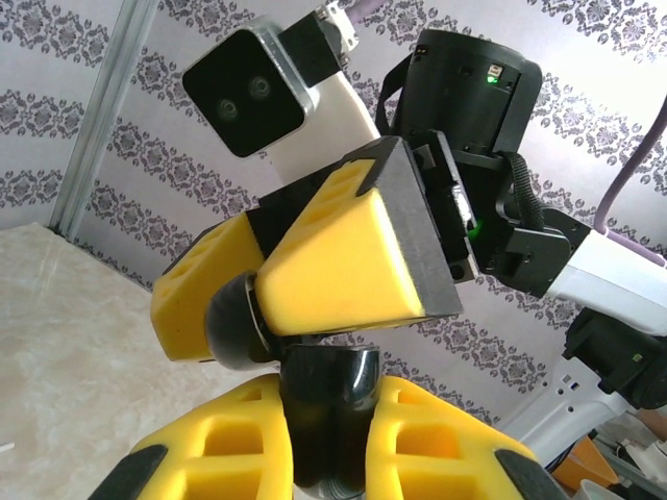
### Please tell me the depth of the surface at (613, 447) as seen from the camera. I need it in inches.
About 44.5 in

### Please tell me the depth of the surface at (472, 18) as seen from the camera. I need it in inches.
About 24.5 in

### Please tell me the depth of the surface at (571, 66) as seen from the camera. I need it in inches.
About 24.3 in

